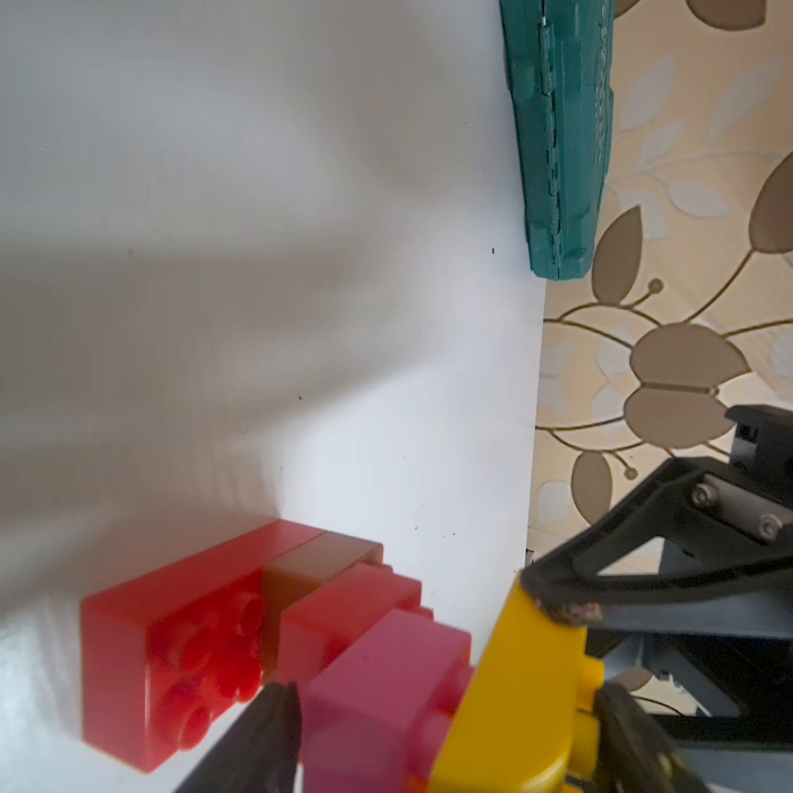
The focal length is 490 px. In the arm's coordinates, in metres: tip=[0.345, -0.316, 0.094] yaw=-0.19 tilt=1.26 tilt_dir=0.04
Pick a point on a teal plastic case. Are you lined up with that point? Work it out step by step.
Teal plastic case: pixel (555, 31)
Going straight down, the gripper lands at: (303, 670)
Gap right in the picture ~ 0.274 m
Gap up in the picture ~ 0.222 m
Picture right, in the arm's axes = (cos(yaw), sin(yaw)) = (cos(-0.19), sin(-0.19)) = (0.982, -0.189)
Picture up, in the arm's axes = (-sin(yaw), cos(yaw)) = (0.189, 0.982)
Move = gap right * picture right + gap up * picture up = 0.274 * (0.982, -0.189) + 0.222 * (0.189, 0.982) = (0.311, 0.166) m
New position = tip + move = (0.345, -0.316) + (0.311, 0.166) = (0.656, -0.150) m
Length of the move = sqrt(0.311**2 + 0.166**2) = 0.353 m
Lined up (within 0.02 m)? 0.353 >= 0.02, so no
